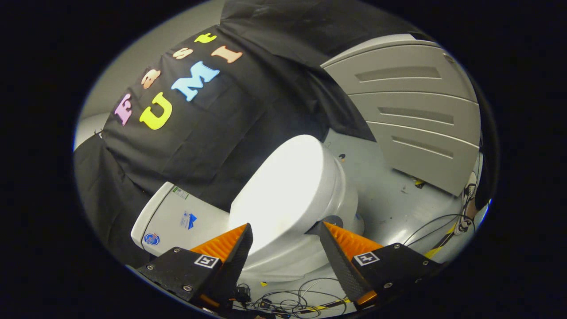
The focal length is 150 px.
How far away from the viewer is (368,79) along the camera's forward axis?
19.7 cm

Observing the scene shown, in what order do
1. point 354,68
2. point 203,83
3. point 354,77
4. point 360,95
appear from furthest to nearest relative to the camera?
1. point 203,83
2. point 360,95
3. point 354,77
4. point 354,68

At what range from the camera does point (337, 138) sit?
0.936 meters

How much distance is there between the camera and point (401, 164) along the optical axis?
0.378 metres

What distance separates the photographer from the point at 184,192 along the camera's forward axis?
40.6cm

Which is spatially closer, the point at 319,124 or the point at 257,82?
the point at 257,82

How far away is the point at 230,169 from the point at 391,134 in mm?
977

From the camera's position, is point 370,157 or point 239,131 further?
point 239,131

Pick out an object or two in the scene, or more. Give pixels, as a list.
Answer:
- grey ribbed panel [412,115]

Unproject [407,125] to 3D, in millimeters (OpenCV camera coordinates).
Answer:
(263, -101, 221)

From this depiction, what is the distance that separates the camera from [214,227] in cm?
37.1

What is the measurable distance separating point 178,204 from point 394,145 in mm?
680

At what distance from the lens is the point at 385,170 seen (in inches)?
20.45

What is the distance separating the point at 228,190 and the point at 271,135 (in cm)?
57.3

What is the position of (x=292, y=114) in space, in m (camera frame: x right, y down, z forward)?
(0.041, -0.435, 1.020)

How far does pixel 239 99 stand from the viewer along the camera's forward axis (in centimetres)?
88.5

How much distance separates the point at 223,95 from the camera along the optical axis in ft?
2.775

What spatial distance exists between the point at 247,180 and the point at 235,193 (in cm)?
15.9
